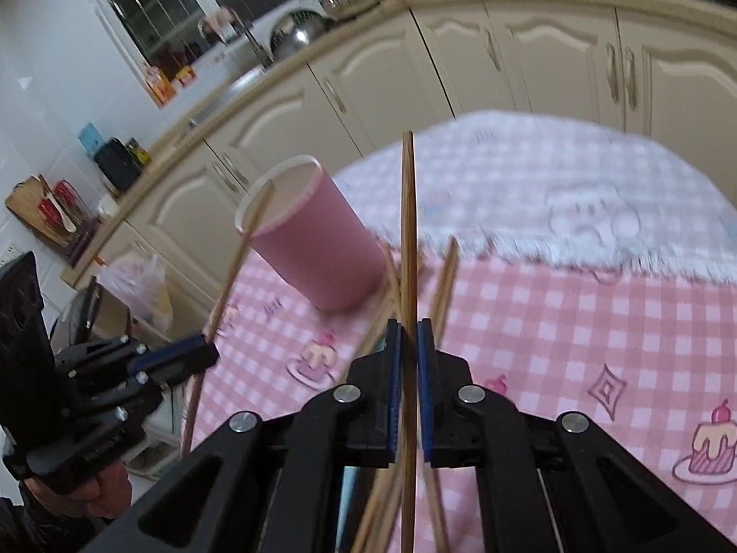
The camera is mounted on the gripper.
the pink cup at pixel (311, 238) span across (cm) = 7.5
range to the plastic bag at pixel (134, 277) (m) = 0.882
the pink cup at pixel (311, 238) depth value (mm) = 226
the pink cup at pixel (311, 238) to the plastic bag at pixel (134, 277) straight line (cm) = 112.3
